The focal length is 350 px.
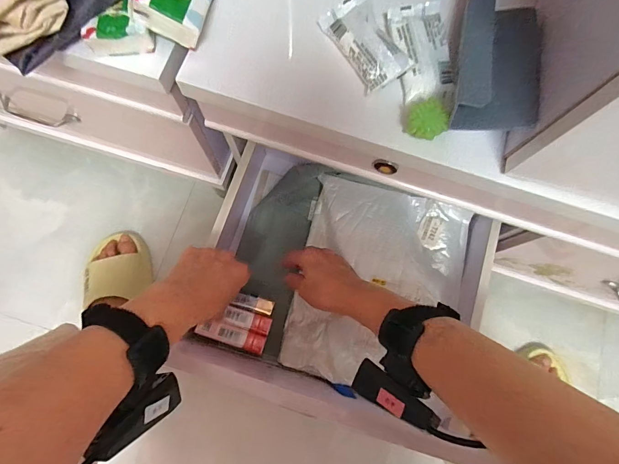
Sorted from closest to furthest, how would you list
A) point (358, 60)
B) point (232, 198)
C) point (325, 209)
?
point (358, 60)
point (232, 198)
point (325, 209)

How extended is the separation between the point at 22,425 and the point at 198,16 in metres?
0.310

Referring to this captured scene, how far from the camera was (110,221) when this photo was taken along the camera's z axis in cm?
66.3

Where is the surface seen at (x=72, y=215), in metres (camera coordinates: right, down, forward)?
(-0.447, -0.032, 0.667)

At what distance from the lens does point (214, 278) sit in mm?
341

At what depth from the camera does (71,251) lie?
0.654 metres

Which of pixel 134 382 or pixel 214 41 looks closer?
pixel 134 382

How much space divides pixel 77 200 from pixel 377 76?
624 mm

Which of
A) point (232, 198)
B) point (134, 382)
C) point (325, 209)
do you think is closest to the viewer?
point (134, 382)

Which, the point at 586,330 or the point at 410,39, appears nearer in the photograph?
the point at 410,39

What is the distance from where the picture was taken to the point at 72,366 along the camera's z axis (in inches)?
8.30

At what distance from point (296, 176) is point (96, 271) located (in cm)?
36.8

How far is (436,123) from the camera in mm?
286

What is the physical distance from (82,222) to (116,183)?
9.3cm

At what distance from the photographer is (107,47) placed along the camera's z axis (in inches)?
12.09

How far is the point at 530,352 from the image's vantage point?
612 millimetres

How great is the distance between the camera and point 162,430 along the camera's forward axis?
59.0 centimetres

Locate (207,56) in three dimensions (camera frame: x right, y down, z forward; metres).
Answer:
(-0.094, -0.162, 0.325)

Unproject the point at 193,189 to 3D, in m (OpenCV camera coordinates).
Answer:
(-0.221, -0.081, 0.676)

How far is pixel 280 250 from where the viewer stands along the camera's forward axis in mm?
514

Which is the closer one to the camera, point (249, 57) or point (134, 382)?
point (134, 382)

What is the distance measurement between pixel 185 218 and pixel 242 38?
411 millimetres

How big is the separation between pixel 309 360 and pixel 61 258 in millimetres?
510
